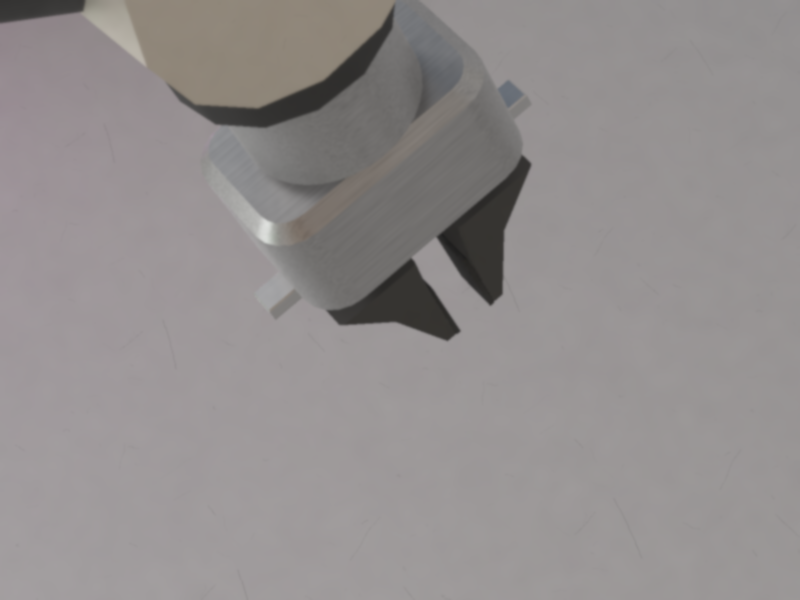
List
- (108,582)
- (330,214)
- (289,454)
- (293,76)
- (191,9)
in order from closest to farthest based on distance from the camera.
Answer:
(191,9) < (293,76) < (330,214) < (108,582) < (289,454)

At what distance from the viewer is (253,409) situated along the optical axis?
2.06 metres

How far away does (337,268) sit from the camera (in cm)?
63.4

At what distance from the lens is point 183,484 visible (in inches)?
78.02

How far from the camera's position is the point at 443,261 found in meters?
2.24

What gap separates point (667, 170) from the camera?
2.37m

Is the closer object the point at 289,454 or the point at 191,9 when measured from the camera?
the point at 191,9

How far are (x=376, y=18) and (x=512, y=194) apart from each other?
0.450 feet

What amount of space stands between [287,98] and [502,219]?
0.13m

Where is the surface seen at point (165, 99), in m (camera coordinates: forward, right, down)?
(2.458, -0.267, -0.228)

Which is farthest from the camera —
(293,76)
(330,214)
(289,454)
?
(289,454)

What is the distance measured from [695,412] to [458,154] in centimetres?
146.8

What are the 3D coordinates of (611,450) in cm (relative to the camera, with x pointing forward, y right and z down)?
(202.6, 19.8, 14.1)

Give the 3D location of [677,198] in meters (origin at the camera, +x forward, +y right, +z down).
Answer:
(2.331, 0.299, -0.109)

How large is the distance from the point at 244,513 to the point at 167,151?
1.862 ft

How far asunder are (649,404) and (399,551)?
0.31 m

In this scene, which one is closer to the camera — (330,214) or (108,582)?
(330,214)

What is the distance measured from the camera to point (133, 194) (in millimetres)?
2319

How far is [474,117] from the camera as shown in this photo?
62.7 centimetres

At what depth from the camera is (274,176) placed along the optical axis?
62.3 centimetres

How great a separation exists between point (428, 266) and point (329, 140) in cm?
163.4

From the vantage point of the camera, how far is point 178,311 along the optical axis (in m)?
2.17
